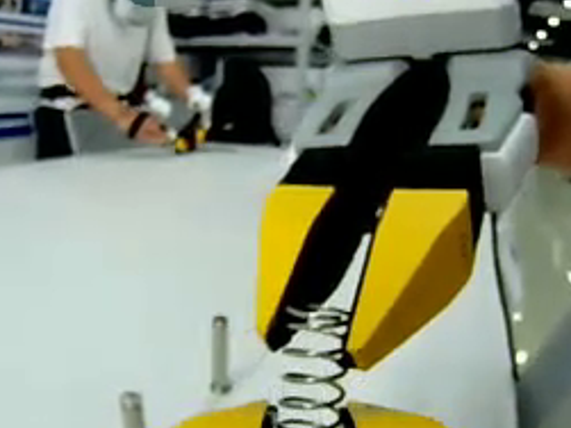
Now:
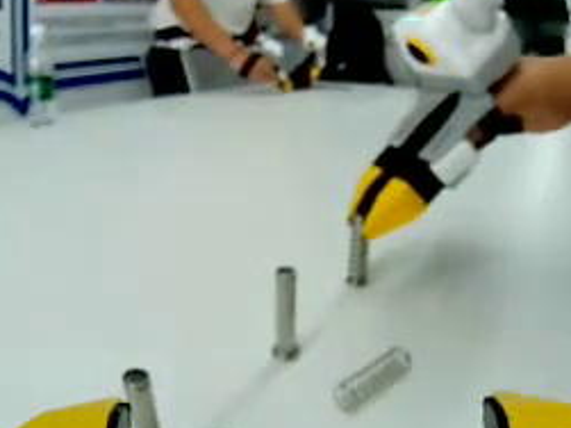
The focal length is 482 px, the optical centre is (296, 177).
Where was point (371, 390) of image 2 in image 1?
out of view
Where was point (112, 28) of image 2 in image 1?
[1, 82]
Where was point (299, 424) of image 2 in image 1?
out of view
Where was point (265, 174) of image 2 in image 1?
[137, 253]
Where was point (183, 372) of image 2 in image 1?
out of view
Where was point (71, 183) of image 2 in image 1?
out of view
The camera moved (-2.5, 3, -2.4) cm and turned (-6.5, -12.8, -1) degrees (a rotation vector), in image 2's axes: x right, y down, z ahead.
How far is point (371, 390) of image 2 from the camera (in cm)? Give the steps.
Match in image 1: out of view, so can't triangulate
Depth by eye ~ 24.5 cm
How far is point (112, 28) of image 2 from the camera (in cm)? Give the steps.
Match in image 1: (1, 82)
Lens distortion: too large to triangulate
Depth by eye ~ 247.2 cm
